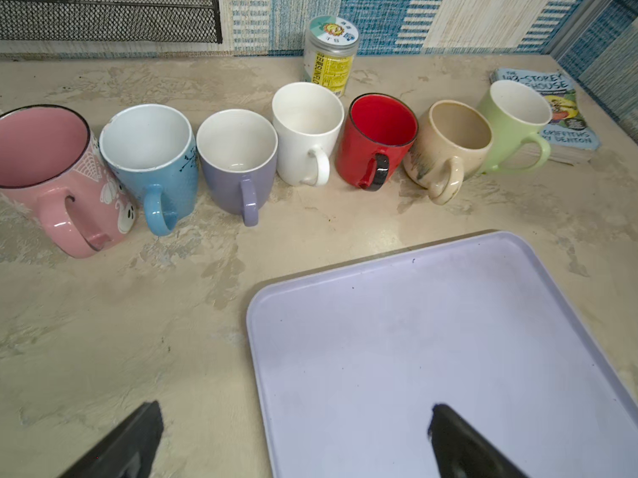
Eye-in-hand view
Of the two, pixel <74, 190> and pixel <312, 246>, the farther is pixel <312, 246>.
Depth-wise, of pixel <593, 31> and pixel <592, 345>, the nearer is pixel <592, 345>.
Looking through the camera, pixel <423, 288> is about 36 centimetres away.
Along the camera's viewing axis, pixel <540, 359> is 35 centimetres out.
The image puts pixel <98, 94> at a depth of 40 centimetres.
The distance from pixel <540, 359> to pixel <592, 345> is 7 centimetres.
